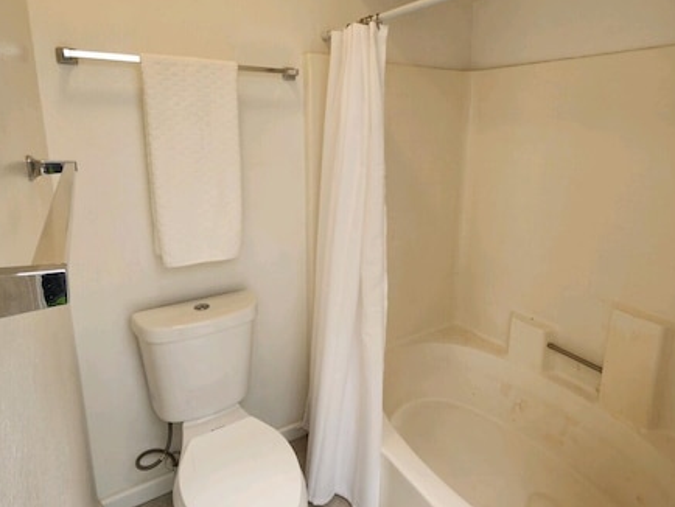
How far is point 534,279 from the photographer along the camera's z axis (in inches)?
74.9

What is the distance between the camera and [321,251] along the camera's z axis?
1592mm

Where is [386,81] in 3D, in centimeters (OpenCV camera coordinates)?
(21, -75, 173)

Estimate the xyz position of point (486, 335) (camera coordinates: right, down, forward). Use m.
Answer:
(0.76, 0.41, 2.18)

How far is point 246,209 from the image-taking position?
162cm

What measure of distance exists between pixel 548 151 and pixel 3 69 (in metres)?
1.82

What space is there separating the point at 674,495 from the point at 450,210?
1330 mm

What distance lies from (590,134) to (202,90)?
146cm

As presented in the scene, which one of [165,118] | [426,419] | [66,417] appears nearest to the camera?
[66,417]

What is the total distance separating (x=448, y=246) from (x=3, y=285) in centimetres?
208

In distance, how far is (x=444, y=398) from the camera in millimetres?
2098

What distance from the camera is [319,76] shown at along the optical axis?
1.56 meters

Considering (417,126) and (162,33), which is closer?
(162,33)

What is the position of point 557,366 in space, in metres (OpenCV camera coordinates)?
(0.97, 0.49, 1.88)

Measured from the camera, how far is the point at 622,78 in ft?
4.73

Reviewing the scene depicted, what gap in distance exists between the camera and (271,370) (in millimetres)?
1870

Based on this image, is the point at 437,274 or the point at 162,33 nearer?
the point at 162,33

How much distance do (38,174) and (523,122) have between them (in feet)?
5.86

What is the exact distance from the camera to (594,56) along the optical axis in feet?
4.94

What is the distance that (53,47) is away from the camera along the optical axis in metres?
1.19

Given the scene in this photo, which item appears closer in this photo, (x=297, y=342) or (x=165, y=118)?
(x=165, y=118)

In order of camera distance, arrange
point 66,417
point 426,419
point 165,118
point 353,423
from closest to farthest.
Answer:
point 66,417, point 165,118, point 353,423, point 426,419

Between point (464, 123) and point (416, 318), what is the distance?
1.02 metres
